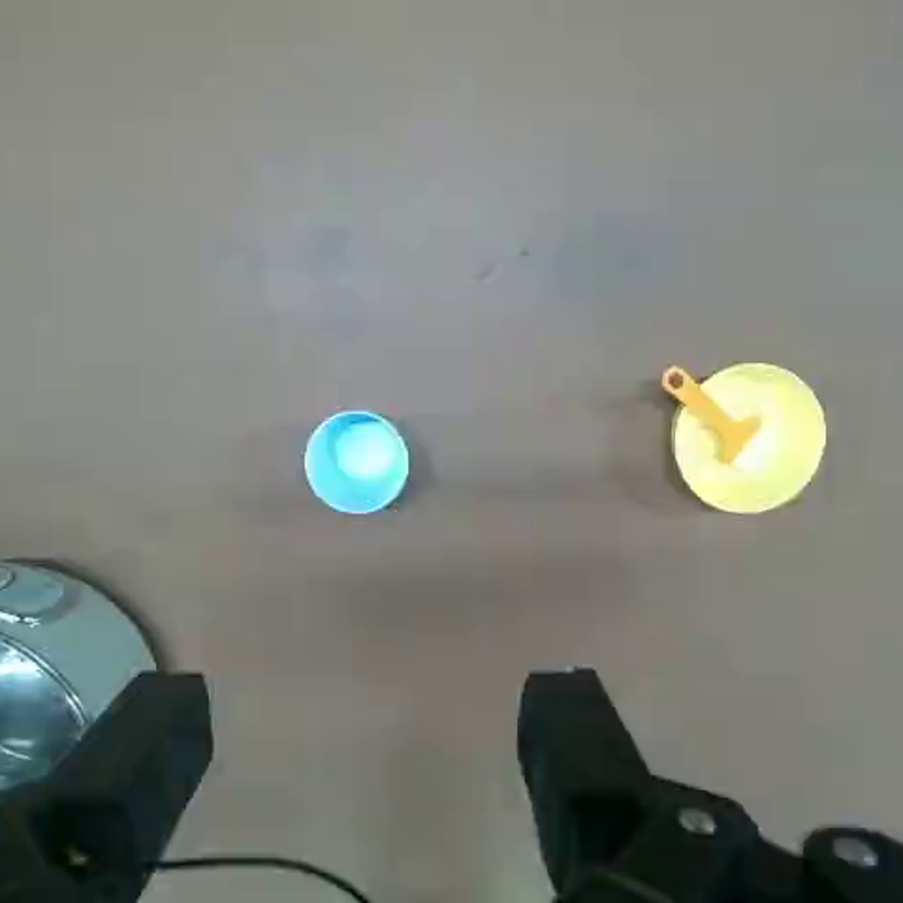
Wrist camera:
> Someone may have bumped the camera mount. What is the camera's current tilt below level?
81 deg.
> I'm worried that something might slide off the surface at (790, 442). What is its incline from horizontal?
67 deg.
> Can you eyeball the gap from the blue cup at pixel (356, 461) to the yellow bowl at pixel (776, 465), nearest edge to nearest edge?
8.5 inches.
